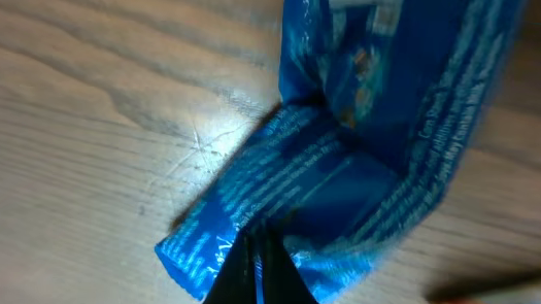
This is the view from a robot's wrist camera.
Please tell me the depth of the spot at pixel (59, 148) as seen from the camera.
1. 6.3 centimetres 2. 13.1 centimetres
2
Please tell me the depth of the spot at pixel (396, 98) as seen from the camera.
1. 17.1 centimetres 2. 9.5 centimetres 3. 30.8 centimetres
2
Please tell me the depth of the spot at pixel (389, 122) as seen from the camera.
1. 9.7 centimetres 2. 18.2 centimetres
1
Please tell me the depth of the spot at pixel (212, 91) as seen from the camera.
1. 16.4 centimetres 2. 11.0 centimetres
2
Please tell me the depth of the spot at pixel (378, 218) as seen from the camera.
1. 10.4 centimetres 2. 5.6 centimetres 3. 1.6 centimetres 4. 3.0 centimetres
1
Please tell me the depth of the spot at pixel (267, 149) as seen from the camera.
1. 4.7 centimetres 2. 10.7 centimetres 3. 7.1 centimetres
2
